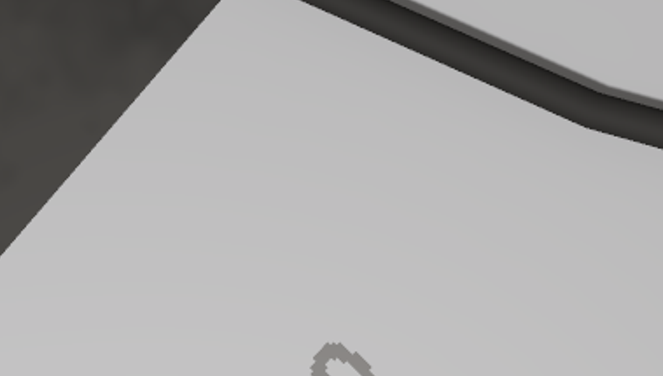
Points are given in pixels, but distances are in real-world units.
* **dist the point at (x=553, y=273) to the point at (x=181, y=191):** 0.051 m.
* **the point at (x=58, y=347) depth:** 0.148 m.
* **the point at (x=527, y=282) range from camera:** 0.131 m.
